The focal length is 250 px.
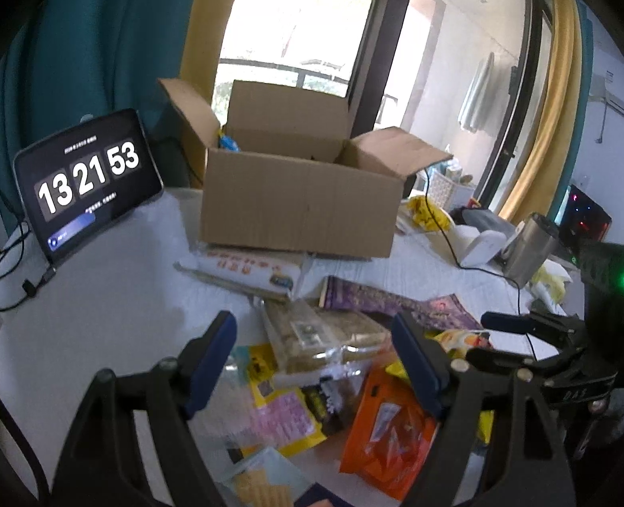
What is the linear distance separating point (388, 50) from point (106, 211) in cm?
67.9

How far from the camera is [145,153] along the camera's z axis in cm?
33.6

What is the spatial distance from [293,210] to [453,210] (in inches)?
18.59

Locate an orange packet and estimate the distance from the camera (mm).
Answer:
[389, 446], 139 mm

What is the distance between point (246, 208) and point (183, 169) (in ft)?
0.91

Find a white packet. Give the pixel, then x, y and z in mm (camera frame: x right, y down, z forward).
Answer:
[249, 266], at (-66, 13, 253)

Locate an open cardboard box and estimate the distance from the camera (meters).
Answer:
(301, 206), 0.293 meters

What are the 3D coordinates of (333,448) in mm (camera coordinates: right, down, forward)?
(19, 163, 157)

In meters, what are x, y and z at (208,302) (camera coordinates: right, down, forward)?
(-0.115, 0.054, 0.252)

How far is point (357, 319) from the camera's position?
21.7cm

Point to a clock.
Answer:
(89,178)

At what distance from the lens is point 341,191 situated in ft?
0.99

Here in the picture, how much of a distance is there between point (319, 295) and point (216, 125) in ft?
1.12

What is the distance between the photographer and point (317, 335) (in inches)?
6.81

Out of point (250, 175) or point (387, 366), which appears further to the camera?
point (250, 175)

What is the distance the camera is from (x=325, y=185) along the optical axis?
0.963 feet

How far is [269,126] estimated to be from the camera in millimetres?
456

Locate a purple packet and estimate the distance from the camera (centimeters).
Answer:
(385, 304), 27.6 centimeters

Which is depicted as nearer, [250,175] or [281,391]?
[281,391]

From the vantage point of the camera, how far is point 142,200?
0.34 meters

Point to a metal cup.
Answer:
[530,250]

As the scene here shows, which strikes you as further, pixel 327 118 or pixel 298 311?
pixel 327 118

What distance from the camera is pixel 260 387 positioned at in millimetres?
184
